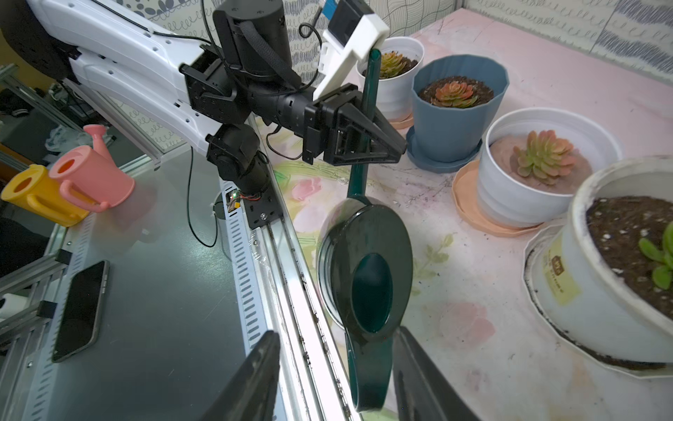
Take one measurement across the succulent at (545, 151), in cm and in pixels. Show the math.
Real span ~ 6.0 cm
Edges: (537, 178), (552, 130)
Apparent span = sqrt((552 - 537)**2 + (178 - 130)**2) = 50 px
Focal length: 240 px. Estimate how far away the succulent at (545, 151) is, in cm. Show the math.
Depth = focal length * real span / apparent span = 240 * 6.0 / 50 = 28.8 cm
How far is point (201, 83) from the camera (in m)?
0.282
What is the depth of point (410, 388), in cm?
7.5
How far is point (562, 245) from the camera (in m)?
0.244
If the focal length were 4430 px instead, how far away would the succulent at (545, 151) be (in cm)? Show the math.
Depth = focal length * real span / apparent span = 4430 * 6.0 / 50 = 531.6 cm
